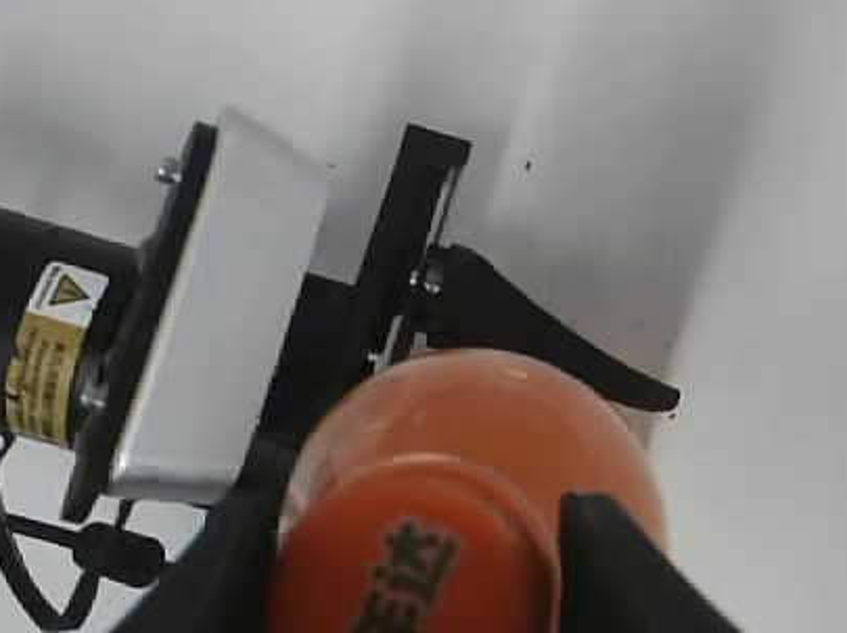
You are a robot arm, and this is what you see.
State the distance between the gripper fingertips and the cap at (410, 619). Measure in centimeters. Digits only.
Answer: 1.6
